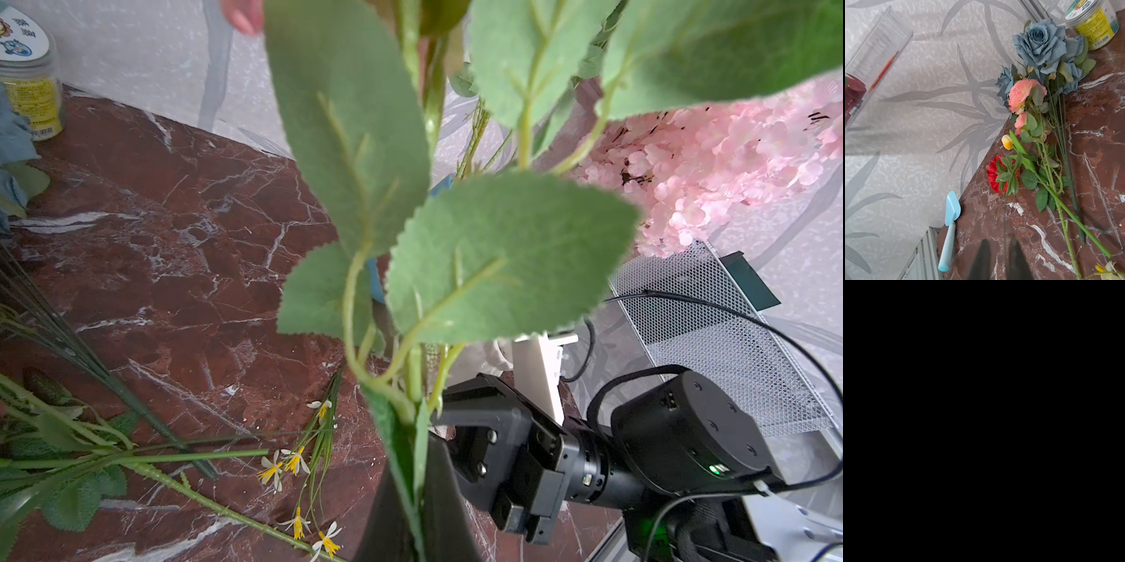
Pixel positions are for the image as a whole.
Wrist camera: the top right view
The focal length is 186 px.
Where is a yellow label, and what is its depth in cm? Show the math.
Location: (1093, 19)
Endpoints: (1088, 18), (1105, 43)
Apparent size = √((1105 − 1088)² + (43 − 18)²) = 30 px
Real size ≈ 6.3 cm
Depth = focal length × real size / apparent size = 186 × 6.3 / 30 = 39.1 cm
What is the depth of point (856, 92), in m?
0.365
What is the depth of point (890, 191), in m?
0.540
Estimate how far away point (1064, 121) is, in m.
0.389
